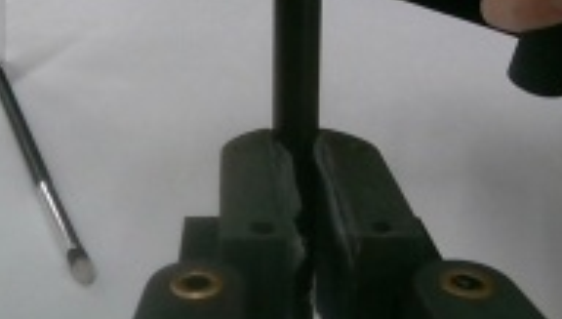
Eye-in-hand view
please estimate depth for the surface at (147, 232) Answer: 25.9 cm
Please compare the surface at (335, 4) and the surface at (121, 267) and say which is nearer to the camera. Answer: the surface at (121, 267)
Along the optical axis, what's the offset from the surface at (232, 21) to the surface at (364, 4)? Answer: 7.8 cm
Depth estimate for the surface at (226, 103), please. Answer: 35.3 cm
What's the camera's distance to the surface at (77, 16)? Answer: 39.4 cm
